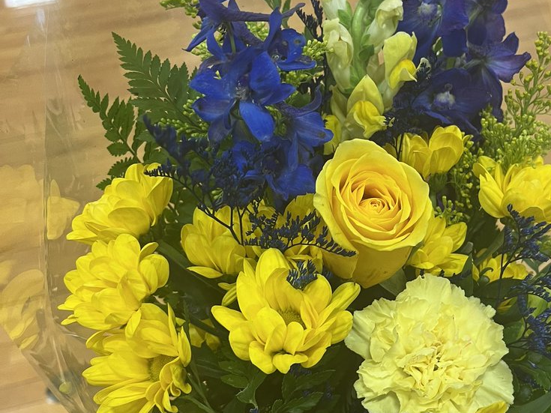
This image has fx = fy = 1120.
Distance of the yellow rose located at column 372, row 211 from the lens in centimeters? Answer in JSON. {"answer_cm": 47}
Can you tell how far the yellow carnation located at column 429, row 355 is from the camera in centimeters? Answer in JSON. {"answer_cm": 48}
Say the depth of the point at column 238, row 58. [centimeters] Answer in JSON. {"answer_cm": 45}
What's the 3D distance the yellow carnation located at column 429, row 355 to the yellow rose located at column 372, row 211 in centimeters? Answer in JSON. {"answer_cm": 7}
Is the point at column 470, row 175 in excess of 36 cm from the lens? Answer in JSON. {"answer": true}
